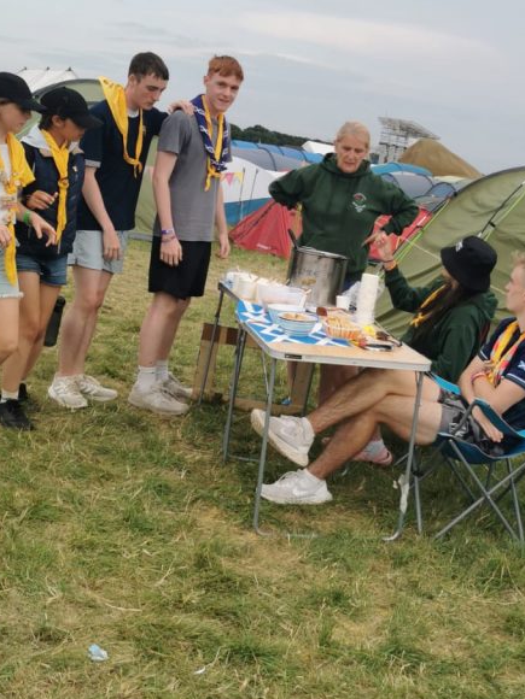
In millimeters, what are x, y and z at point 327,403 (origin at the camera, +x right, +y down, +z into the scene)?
(301, 243, 3920)

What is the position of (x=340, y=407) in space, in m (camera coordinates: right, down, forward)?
(0.36, 0.26, 3.87)

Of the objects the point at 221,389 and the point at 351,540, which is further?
the point at 221,389

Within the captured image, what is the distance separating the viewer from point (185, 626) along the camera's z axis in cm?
283

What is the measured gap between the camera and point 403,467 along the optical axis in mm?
4684

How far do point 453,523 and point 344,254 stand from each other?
162 centimetres

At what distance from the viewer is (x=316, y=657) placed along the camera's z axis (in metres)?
2.81

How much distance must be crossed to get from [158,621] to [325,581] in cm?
73

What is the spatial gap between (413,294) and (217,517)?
5.27 feet

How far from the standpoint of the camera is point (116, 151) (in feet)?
14.0

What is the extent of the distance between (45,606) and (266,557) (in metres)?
0.92

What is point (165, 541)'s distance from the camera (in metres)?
3.38

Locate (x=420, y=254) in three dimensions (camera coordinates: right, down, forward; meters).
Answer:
(1.42, -0.85, 7.48)

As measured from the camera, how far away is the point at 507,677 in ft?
9.46

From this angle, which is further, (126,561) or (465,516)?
(465,516)

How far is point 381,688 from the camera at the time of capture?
2.69 meters

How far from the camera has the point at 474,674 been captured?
2857 mm

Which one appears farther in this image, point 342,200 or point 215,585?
point 342,200

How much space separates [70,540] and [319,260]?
6.18ft

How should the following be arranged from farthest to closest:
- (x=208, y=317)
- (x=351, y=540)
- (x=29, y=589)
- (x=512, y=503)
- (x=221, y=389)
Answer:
(x=208, y=317) > (x=221, y=389) > (x=512, y=503) > (x=351, y=540) > (x=29, y=589)

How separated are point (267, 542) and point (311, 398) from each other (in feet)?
7.29

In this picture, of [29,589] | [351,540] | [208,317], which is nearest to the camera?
[29,589]

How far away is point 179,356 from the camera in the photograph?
6256 millimetres
